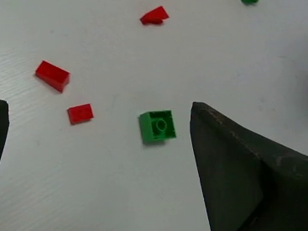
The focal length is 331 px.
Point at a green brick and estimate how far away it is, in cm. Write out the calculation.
Pixel: (157, 124)
Endpoints: (140, 130), (173, 124)
Apparent size = sqrt((173 - 140)^2 + (130 - 124)^2) = 34 px
Physical size: about 3.8 cm
Distance from the camera = focal length * physical size / apparent size = 331 * 3.8 / 34 = 37.0 cm
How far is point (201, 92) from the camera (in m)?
0.432
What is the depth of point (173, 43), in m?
0.439
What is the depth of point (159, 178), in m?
0.365
